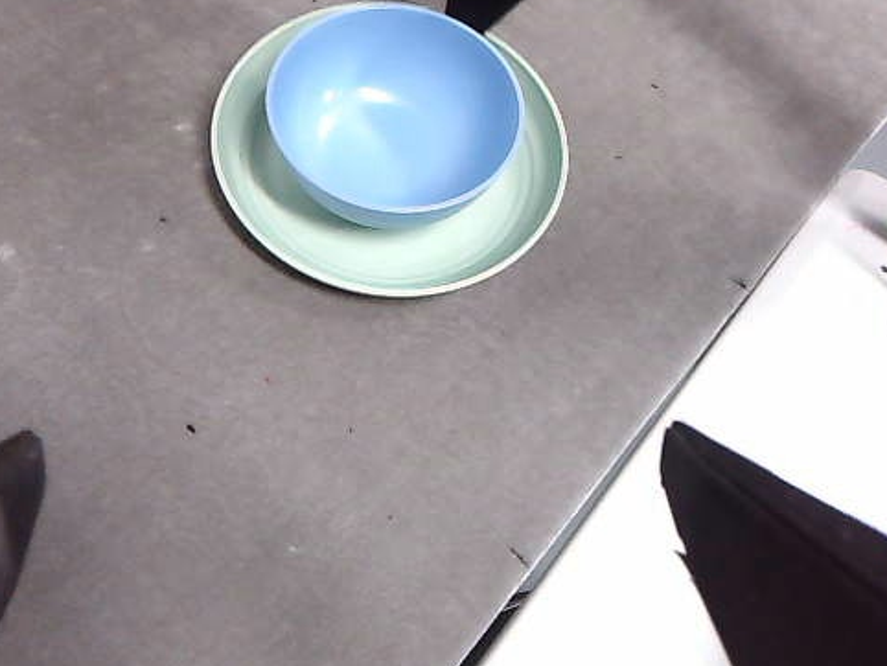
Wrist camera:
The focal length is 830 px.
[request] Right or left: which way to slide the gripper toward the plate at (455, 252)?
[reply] Right
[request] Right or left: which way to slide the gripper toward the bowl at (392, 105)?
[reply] Right
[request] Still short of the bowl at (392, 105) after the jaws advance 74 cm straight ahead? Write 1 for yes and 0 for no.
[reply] 0
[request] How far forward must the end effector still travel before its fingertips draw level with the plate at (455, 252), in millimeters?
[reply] 324 mm
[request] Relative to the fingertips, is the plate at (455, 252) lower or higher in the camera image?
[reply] Higher
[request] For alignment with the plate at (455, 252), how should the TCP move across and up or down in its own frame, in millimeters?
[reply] Right 53 mm, down 92 mm
